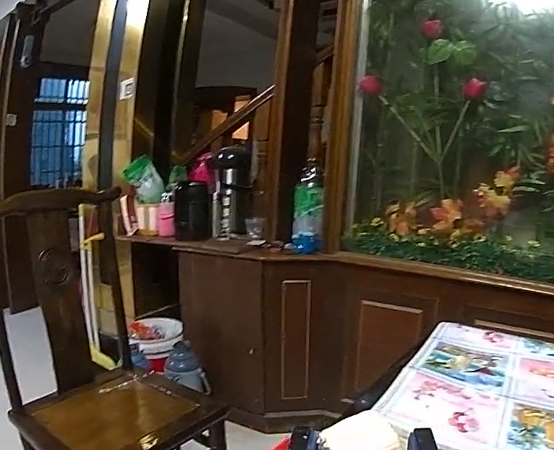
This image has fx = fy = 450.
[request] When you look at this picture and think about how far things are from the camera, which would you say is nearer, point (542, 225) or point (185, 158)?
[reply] In this photo, of point (542, 225) and point (185, 158), the one closer to the camera is point (542, 225).
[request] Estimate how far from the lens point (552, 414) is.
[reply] Looking through the camera, point (552, 414) is about 0.47 m away.
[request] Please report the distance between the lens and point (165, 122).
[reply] The distance from the camera to point (165, 122) is 2.21 m.
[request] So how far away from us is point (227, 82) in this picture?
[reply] Looking through the camera, point (227, 82) is about 5.54 m away.
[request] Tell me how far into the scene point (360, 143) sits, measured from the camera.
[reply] By my estimate, point (360, 143) is 1.64 m from the camera.
